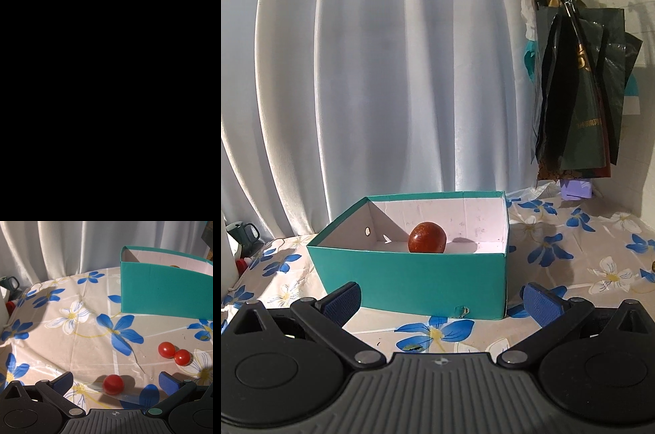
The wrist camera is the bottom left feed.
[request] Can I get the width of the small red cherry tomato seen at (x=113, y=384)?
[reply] Maybe 1.1 in.
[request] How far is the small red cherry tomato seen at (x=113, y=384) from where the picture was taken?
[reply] That's 6.2 in.
